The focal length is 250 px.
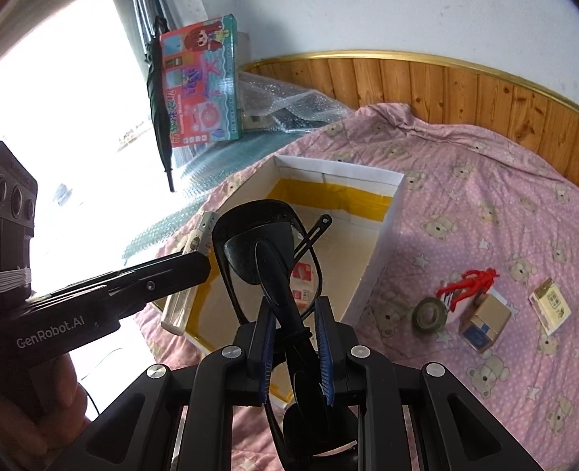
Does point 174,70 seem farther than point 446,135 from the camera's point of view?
Yes

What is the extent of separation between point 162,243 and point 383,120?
647 mm

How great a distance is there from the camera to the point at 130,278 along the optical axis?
0.100 meters

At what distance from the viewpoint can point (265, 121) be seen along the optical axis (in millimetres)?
799

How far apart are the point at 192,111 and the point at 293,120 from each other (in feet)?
1.221

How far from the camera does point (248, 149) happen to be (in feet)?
2.492

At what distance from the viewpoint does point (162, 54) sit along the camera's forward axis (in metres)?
0.643

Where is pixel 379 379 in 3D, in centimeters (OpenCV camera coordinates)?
(2.7, 4.3, 6.1)

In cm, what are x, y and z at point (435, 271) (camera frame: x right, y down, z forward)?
(21.5, 5.3, 32.0)

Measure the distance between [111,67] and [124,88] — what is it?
0.546 m

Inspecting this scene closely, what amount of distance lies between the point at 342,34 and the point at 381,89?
202 millimetres

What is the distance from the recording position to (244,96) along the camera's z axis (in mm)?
792

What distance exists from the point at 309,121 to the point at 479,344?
698 millimetres

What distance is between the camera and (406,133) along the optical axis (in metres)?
0.566

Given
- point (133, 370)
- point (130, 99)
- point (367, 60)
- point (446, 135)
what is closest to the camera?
point (133, 370)

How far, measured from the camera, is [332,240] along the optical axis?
41.0 centimetres

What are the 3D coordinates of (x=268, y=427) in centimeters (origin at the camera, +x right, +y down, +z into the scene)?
(-2.6, 23.4, 23.6)

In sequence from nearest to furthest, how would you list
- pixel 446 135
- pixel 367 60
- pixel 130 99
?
1. pixel 446 135
2. pixel 367 60
3. pixel 130 99

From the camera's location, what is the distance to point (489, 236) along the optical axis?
12.64 inches

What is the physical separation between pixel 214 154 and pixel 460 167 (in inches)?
29.69

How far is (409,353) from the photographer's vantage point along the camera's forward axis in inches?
10.10

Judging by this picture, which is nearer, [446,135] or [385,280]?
[385,280]

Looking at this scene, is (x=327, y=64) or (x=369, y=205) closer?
(x=369, y=205)
